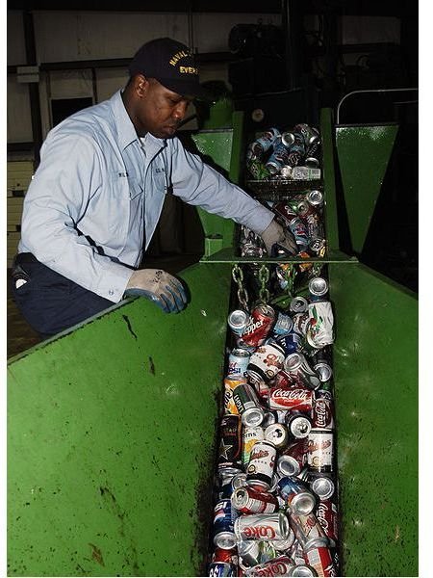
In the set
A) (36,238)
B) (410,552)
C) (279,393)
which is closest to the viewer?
(410,552)

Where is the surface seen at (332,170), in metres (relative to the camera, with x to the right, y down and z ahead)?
(0.68, -0.70, 3.50)

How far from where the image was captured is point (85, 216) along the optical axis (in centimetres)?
240

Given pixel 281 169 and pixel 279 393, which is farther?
pixel 281 169

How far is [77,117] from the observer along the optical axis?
241 cm

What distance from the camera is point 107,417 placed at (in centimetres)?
182

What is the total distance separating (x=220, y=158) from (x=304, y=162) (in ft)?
1.86

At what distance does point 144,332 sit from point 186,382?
378 millimetres

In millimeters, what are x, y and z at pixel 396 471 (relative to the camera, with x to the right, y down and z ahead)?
(560, 566, 1843)

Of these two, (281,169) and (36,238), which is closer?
(36,238)

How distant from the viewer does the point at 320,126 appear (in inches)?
155

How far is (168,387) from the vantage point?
7.21ft

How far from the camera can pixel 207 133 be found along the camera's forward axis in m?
3.99

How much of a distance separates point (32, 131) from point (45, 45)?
4.84ft

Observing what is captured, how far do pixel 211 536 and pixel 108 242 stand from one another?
4.04ft

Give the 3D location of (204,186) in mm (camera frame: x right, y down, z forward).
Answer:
(-63, -541, 3135)

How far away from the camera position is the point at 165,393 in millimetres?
2158

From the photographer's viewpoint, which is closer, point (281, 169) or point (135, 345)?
point (135, 345)

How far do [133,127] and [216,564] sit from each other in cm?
174

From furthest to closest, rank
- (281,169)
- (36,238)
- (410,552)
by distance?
(281,169) > (36,238) > (410,552)

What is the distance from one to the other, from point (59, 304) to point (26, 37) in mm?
9317

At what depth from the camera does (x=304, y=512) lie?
2109 millimetres

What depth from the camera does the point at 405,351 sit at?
1893mm
